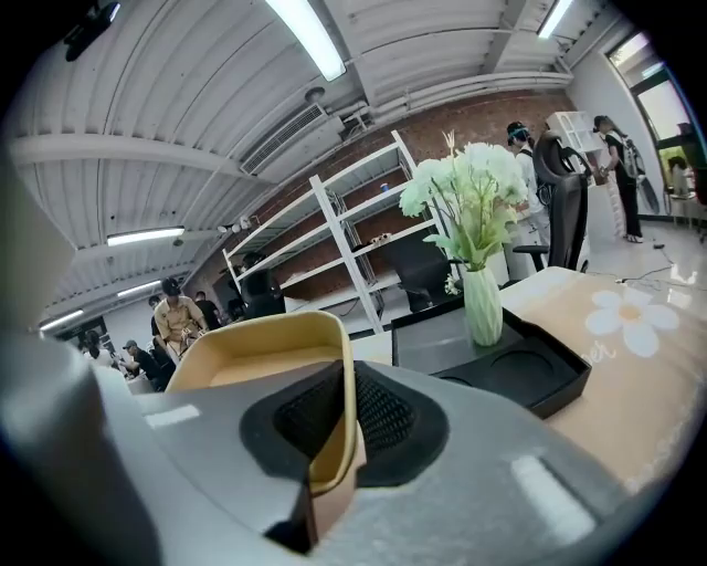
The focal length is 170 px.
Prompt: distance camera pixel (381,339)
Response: around 397mm

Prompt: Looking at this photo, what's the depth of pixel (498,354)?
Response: around 169mm

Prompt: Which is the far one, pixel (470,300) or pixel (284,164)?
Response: pixel (284,164)

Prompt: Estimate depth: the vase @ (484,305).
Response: around 194mm

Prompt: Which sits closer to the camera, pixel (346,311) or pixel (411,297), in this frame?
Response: pixel (411,297)

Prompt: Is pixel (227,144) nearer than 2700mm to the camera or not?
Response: yes

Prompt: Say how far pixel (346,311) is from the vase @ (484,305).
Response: around 2424mm

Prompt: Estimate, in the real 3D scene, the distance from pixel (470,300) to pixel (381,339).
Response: around 241mm

